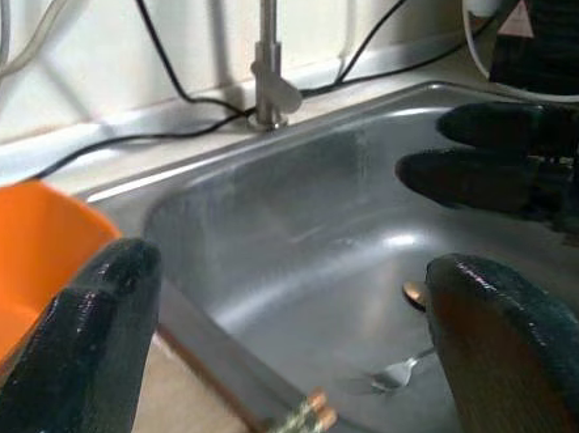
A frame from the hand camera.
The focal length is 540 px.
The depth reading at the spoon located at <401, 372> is 0.523 meters.
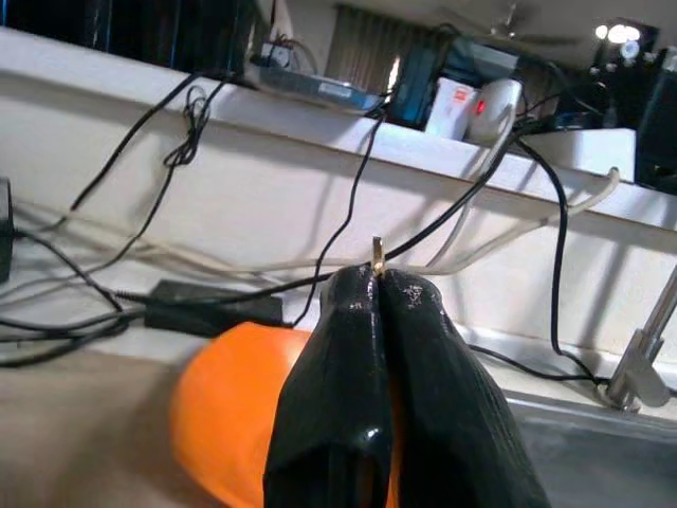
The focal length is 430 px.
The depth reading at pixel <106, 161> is 0.442 meters.
